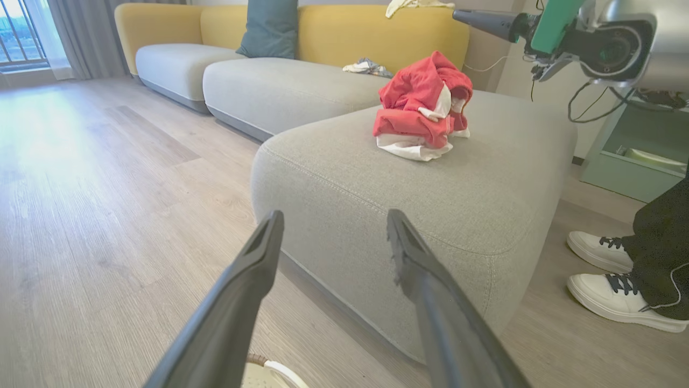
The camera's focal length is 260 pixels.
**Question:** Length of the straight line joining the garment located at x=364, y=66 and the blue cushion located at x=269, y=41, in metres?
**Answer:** Approximately 0.754 metres.

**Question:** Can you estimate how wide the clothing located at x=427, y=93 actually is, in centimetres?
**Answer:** Approximately 15.6 centimetres.

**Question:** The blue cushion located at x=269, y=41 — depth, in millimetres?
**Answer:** Approximately 1637 millimetres.

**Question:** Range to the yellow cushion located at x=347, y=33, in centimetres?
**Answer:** Approximately 143.1 centimetres.

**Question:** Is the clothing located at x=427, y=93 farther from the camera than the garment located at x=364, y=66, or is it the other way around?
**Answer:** The garment.

